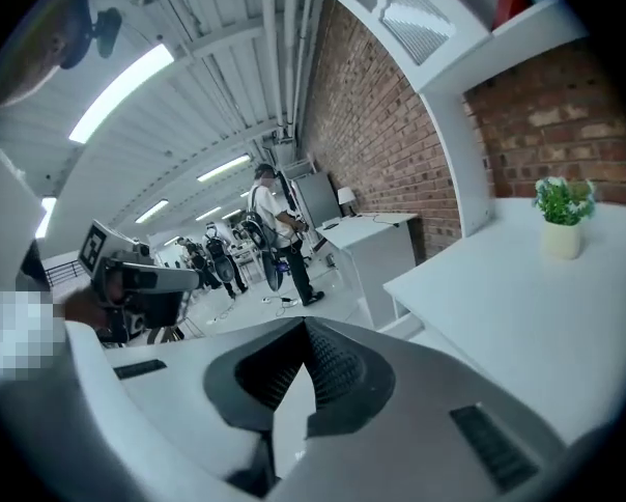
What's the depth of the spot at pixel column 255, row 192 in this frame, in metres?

1.374

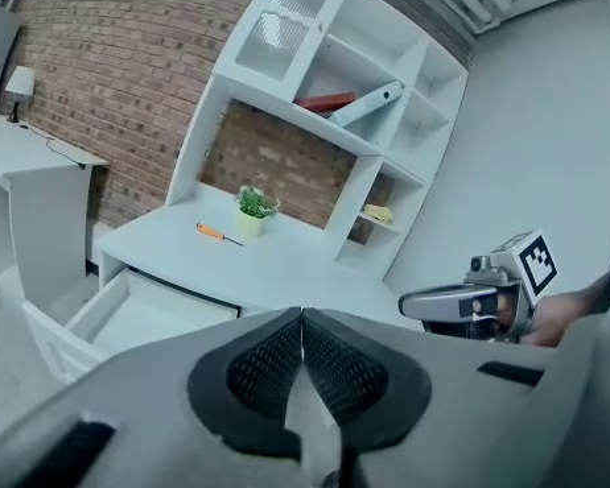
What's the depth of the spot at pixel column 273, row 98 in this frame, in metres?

0.564

